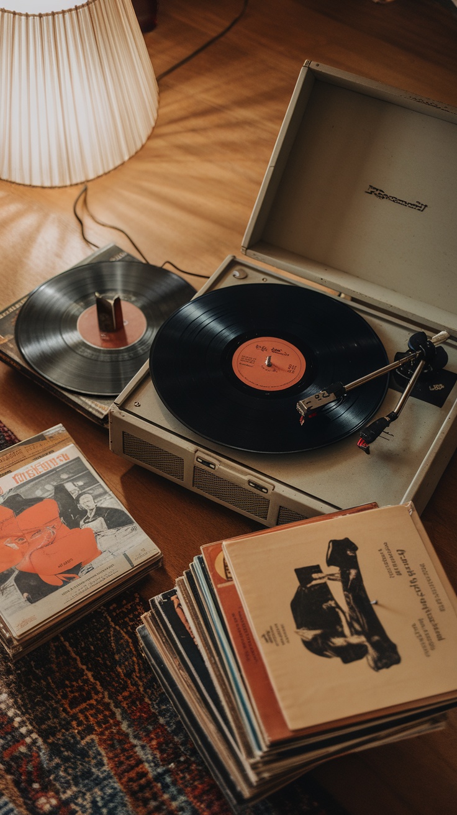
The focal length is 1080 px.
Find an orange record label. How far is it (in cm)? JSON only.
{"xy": [268, 363], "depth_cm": 138.6}
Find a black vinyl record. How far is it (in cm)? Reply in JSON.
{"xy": [266, 367], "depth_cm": 138.6}
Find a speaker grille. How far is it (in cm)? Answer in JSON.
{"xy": [230, 493], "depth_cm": 133.7}
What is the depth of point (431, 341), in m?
1.37
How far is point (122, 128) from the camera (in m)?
1.46
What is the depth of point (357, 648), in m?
1.10
